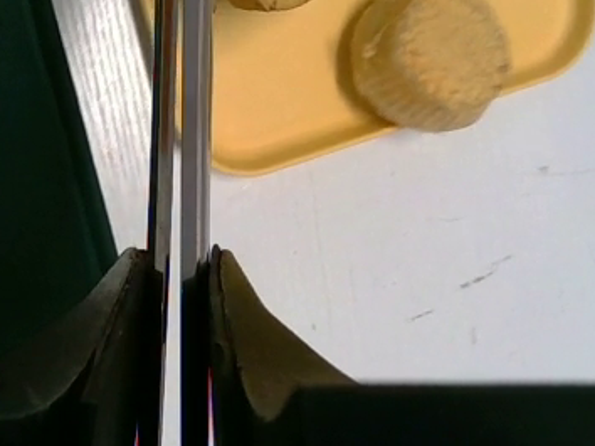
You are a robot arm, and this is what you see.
Distance from camera: which is greater, the spot at (274, 298) or the spot at (543, 197)?
[A] the spot at (543, 197) [B] the spot at (274, 298)
[A]
Checking: how far is the spot at (294, 216) from my camera right now?
[A] 431 mm [B] 307 mm
[B]
how far is it the spot at (274, 298) to the spot at (543, 197)
[A] 160 mm [B] 310 mm
[A]
is the spot at (222, 152) more distant from the lens than the spot at (357, 266)
[A] No [B] Yes
[A]
